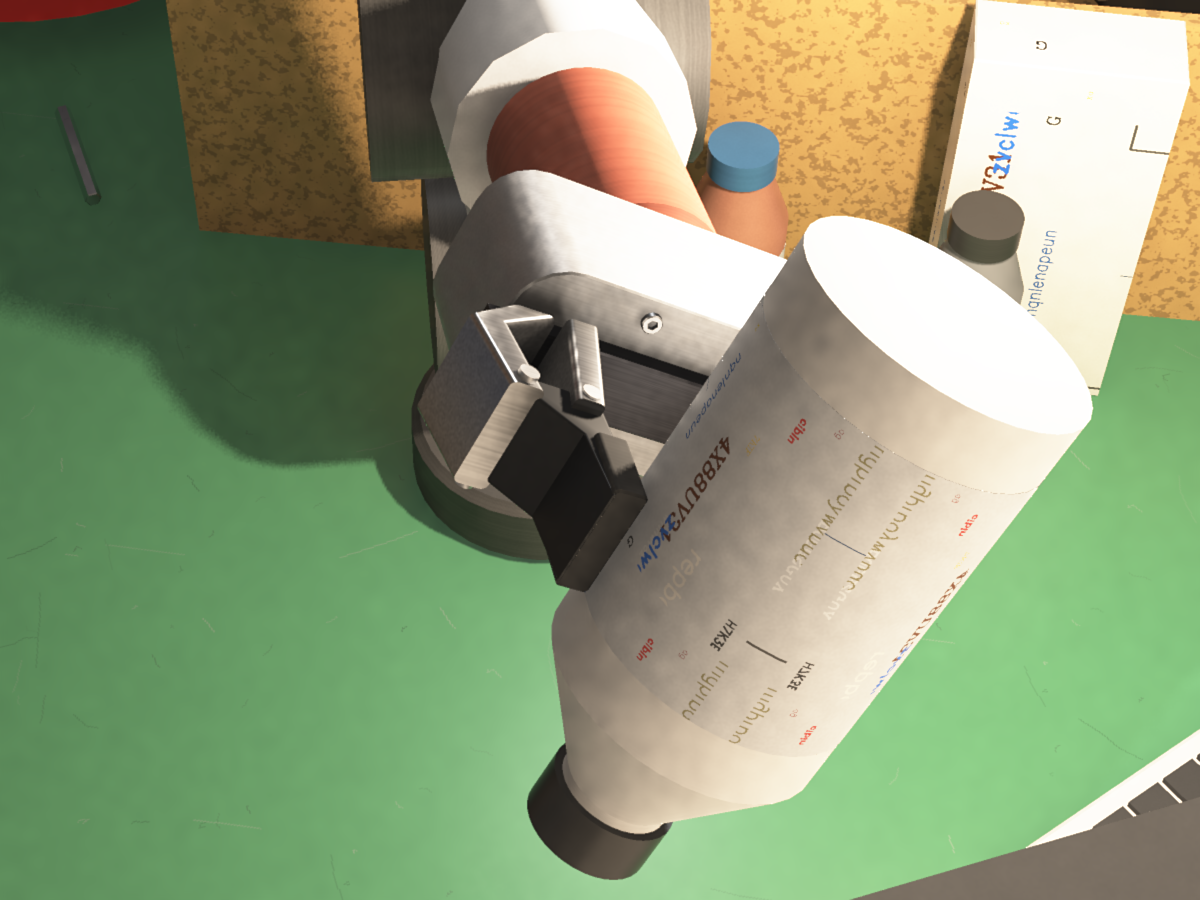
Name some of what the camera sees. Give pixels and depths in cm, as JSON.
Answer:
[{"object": "bottle", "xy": [797, 537], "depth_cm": 41.4}]

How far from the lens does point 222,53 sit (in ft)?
3.234

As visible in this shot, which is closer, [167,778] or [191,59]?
[167,778]

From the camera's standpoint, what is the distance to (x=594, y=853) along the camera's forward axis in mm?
477

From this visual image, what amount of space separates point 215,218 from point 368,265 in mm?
78

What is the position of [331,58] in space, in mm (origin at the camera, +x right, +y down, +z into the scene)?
(-119, -174, 982)

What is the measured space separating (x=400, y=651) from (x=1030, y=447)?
53.6 cm

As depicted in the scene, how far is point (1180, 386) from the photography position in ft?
3.350

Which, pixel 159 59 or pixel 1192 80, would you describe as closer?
pixel 1192 80

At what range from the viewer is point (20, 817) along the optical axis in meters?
0.853

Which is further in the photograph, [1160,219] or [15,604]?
[1160,219]

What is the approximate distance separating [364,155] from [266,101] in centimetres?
5.1

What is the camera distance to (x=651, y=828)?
0.479 metres

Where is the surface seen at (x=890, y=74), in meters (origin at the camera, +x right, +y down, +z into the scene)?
(0.126, -0.163, 0.958)

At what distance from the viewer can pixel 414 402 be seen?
958mm

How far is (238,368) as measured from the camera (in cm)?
101.1

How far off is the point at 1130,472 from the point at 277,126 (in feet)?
1.367

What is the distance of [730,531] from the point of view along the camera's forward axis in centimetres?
42.0
